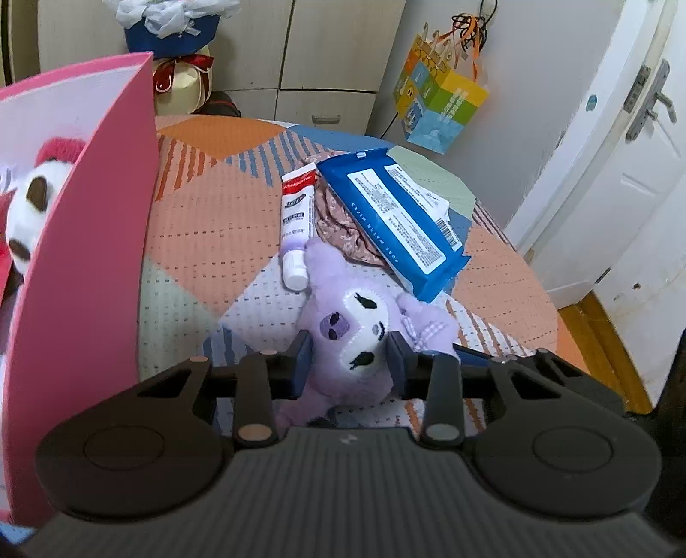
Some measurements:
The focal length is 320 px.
(1) Now find how far the surface at column 262, row 287 is from the purple plush toy @ column 359, row 332. Use centimetres. A rough figure will do.
Solution: 8
(2) distance from the surface at column 335, row 228 to the toothpaste tube @ column 296, row 215, in centimetres? A rough figure will do.
Solution: 3
(3) From this vantage point, how far off is the toothpaste tube @ column 296, row 215, in centimetres? A rough figure will do.
Solution: 22
(4) Estimate the distance that separates the blue wipes pack @ column 394, row 211 and the colourful gift bag @ column 438, row 102. Use centimetres. A rough figure will do.
Solution: 49
(5) How far into the scene is the colourful gift bag @ column 438, row 102, counting from the camera, in centimetres? A rough figure will do.
Solution: 58
(6) Need the closer of the surface at column 230, row 177 and the blue wipes pack @ column 394, row 211 to the camera.
Solution: blue wipes pack @ column 394, row 211
(7) How far off is the floral cloth @ column 338, row 228 from whoever took this picture, in centimetres? A rough figure will do.
Solution: 23
